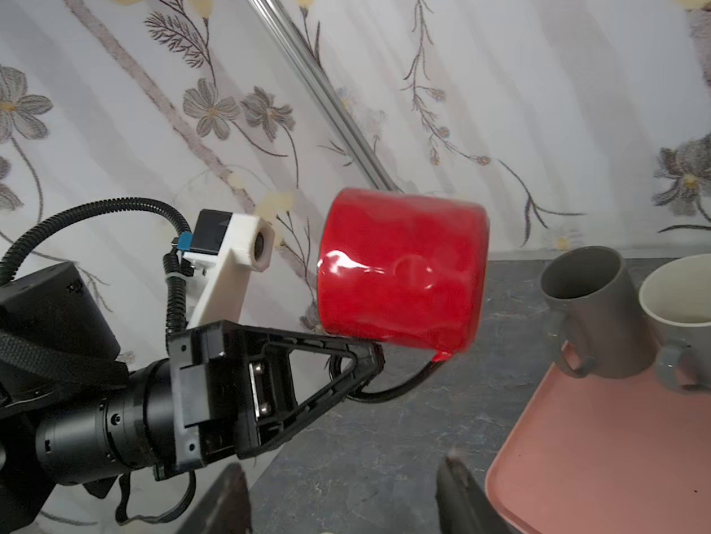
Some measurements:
From the camera's perspective, should a hand pushing the light grey mug at <706, 303> sideways away from the gripper start on its left or right side? -> Left.
If a cloth is pulled across the picture starting from the right edge, which gets covered first: the red mug at <402, 261> or the light grey mug at <706, 303>? -> The light grey mug.
